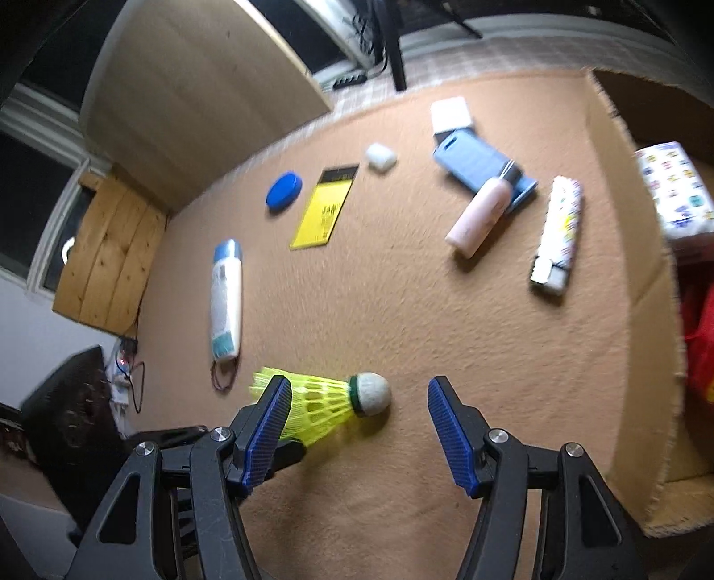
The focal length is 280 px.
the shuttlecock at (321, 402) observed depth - 149 mm.
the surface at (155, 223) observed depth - 627 mm.
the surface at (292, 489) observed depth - 185 mm.
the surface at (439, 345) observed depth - 161 mm.
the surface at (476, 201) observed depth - 150 mm.
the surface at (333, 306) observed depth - 215 mm.
